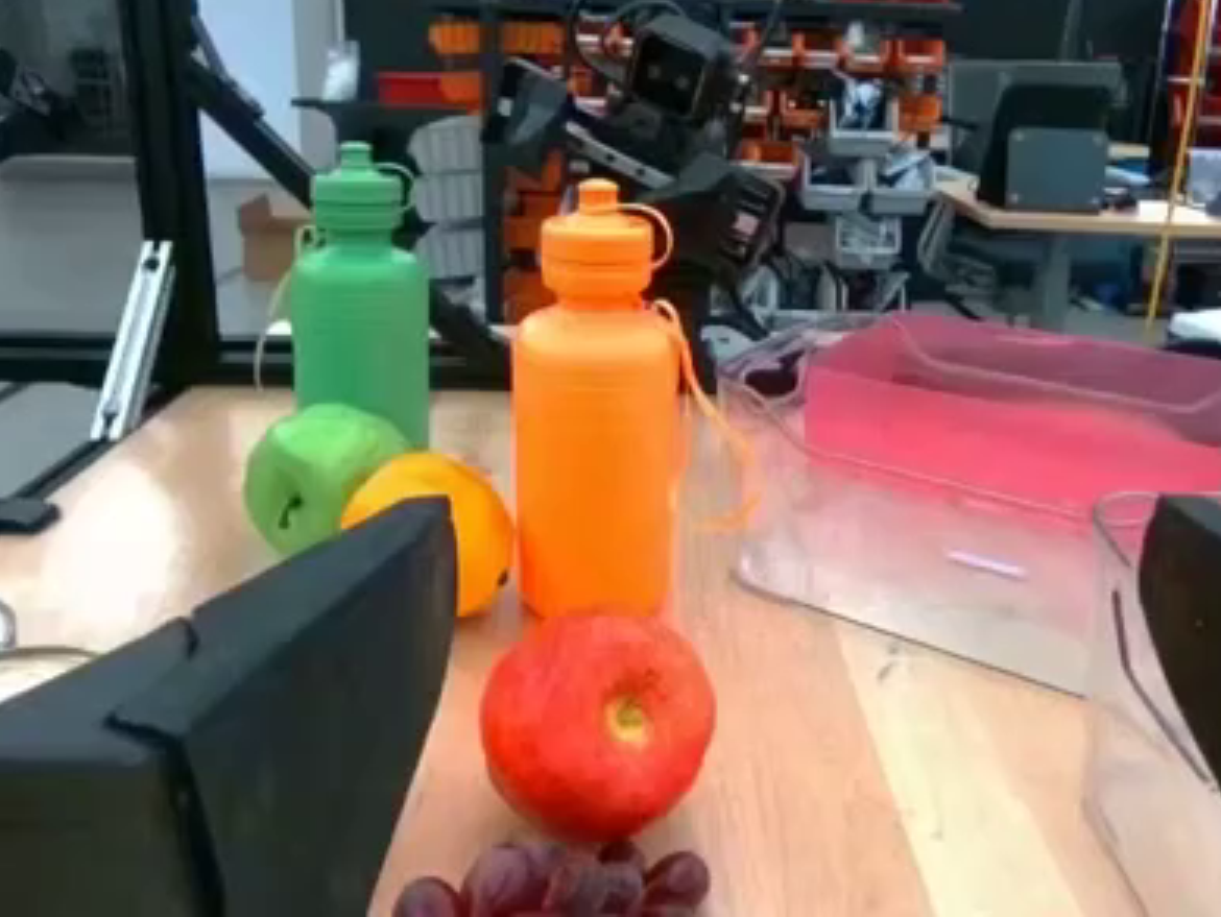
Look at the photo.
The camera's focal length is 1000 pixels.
> Compared to the green bottle located at (361,276), does the orange bottle located at (599,342) lie to the left or the right in this wrist-camera image? Format: JSON
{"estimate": "right"}
> In this photo, which way must the orange bottle located at (599,342) travel vertically to reach the red apple: up or down? Format: JSON
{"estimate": "down"}
> To end up at the green bottle located at (361,276), does the red apple have to move farther from the camera or closer to it? Format: JSON
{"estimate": "farther"}
> For the green bottle located at (361,276) to reach the red apple, which vertical direction in the image does it need to move? Format: JSON
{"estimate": "down"}
> The red apple is where the green bottle located at (361,276) has to end up. Which way does it move, left or right? Format: JSON
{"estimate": "right"}
